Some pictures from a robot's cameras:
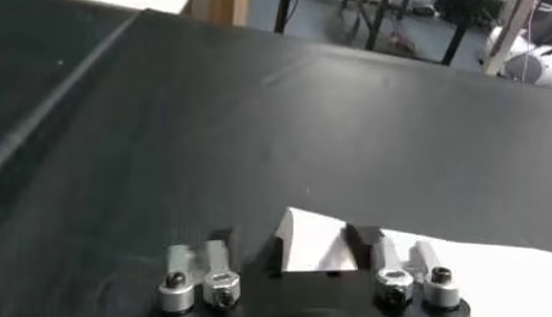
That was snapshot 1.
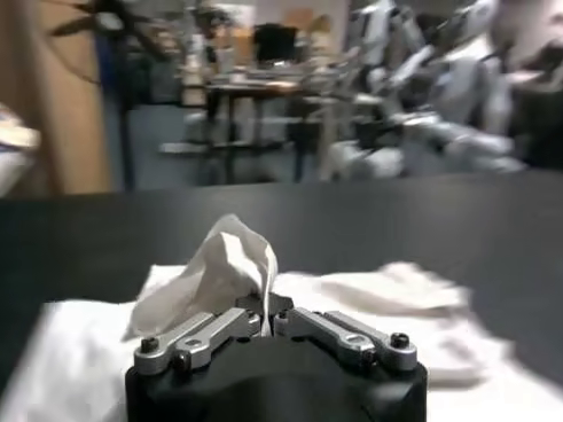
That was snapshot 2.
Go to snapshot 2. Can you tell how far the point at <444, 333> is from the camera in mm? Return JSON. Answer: {"value_mm": 347}
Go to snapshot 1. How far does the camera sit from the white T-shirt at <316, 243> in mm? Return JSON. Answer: {"value_mm": 246}
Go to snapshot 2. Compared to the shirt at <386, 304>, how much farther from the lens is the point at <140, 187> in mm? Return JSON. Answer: {"value_mm": 2323}
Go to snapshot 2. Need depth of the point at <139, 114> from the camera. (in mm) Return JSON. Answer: {"value_mm": 4941}
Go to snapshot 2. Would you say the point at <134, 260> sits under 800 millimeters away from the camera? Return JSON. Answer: {"value": true}
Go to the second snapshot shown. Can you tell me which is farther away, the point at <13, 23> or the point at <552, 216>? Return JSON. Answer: {"value": "point at <13, 23>"}
